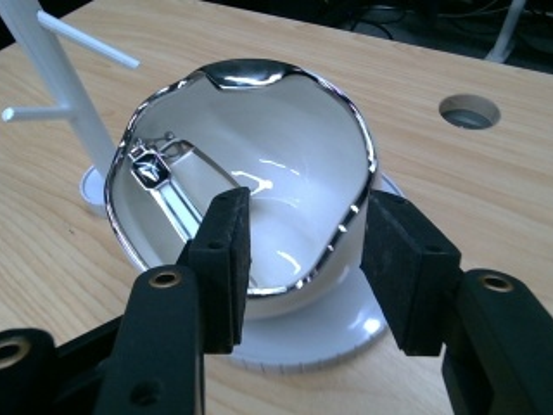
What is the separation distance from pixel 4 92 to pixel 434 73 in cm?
46.1

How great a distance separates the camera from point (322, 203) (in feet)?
0.708

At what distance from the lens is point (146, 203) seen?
190 millimetres

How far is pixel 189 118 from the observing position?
0.207 m

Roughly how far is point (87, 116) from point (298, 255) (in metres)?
0.162

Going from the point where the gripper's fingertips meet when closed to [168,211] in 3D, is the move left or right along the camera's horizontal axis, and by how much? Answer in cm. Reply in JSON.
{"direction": "left", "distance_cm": 6.4}

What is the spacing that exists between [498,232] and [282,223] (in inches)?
5.66

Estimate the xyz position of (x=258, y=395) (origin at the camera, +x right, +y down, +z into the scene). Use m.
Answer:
(-0.010, 0.099, 0.199)

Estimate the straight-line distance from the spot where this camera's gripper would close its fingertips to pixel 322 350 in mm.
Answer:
110

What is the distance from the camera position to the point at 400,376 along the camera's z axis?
0.197 meters

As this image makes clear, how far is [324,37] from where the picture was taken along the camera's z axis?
424 mm

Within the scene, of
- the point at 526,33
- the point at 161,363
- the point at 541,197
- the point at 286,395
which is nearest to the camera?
the point at 161,363

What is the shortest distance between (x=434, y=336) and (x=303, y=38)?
41.2 cm

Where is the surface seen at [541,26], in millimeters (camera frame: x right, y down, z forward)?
(1121, -763, 1569)

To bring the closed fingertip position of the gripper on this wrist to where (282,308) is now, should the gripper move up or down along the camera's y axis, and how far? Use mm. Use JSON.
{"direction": "down", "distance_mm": 39}

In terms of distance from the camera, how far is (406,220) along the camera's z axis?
8.5cm

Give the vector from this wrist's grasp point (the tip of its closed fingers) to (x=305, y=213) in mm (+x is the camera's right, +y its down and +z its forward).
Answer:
(8, -3, 110)

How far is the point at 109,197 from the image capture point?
0.176 m

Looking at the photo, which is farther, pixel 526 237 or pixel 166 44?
pixel 166 44

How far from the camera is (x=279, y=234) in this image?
229 mm

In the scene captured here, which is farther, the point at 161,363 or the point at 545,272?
the point at 545,272

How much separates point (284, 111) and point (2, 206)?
0.833ft

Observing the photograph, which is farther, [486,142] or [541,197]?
[486,142]

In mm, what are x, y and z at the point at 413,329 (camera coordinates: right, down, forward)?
(29, 25, 78)

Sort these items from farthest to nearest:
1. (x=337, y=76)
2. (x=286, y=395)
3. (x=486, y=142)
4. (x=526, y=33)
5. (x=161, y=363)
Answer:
(x=526, y=33), (x=337, y=76), (x=486, y=142), (x=286, y=395), (x=161, y=363)

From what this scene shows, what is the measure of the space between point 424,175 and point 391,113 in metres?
0.077

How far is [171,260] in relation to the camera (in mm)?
185
